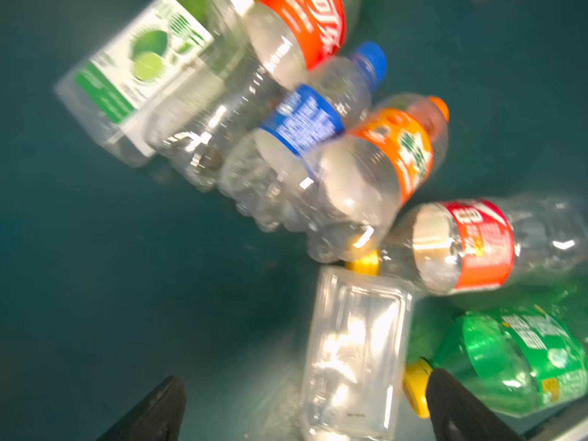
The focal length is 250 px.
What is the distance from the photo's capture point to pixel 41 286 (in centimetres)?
19.9

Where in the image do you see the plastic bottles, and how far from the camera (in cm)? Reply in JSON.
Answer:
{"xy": [369, 179], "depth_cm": 12.1}

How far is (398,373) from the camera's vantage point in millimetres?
139

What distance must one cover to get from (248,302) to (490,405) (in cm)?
17.0

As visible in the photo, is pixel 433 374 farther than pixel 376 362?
No

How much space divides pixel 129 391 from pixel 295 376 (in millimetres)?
126

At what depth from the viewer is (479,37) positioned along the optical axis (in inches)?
9.24

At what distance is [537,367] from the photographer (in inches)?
5.03

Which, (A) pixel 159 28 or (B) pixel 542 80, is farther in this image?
(B) pixel 542 80

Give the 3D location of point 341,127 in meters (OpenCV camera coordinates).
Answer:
(0.032, -0.058, 0.170)

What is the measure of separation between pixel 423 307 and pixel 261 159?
164mm

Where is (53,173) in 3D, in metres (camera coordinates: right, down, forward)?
(-0.199, -0.036, 0.215)

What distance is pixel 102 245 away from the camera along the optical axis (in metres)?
0.204

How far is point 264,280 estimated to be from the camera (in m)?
0.198

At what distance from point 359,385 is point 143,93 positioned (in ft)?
0.747

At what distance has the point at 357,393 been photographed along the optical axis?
13.9 cm

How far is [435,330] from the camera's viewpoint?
0.189 m

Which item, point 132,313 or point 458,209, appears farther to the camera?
point 132,313
